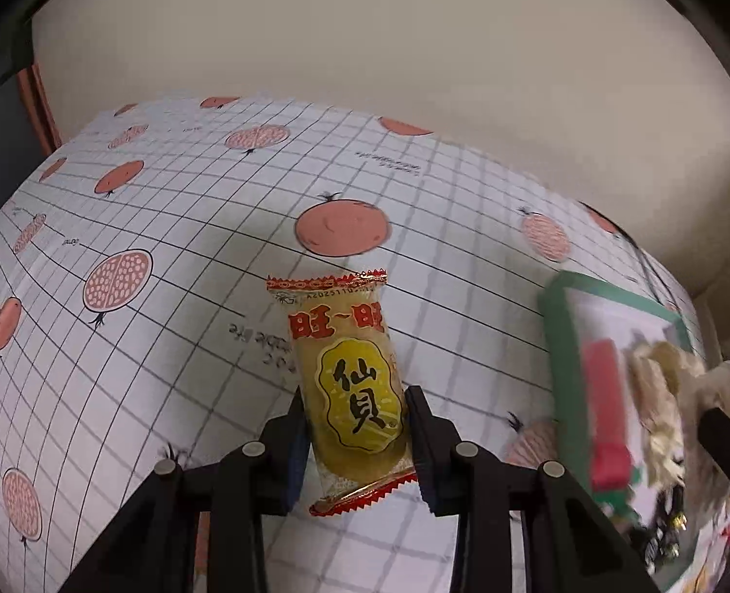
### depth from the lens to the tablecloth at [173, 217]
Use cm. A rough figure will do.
From the lens, the tablecloth at [173, 217] is about 21 cm away.

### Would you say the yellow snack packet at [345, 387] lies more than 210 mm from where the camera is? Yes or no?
no

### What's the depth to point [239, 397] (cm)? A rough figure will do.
The camera is separated from point [239, 397] by 14 cm.

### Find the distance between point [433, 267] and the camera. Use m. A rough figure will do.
Point [433, 267] sits 0.21 m from the camera.

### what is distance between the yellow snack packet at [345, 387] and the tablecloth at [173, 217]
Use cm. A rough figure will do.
A string stretched from the yellow snack packet at [345, 387] to the tablecloth at [173, 217] would measure 21 cm.

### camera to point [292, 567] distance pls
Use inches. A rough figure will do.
The camera sees point [292, 567] at a depth of 4 in.

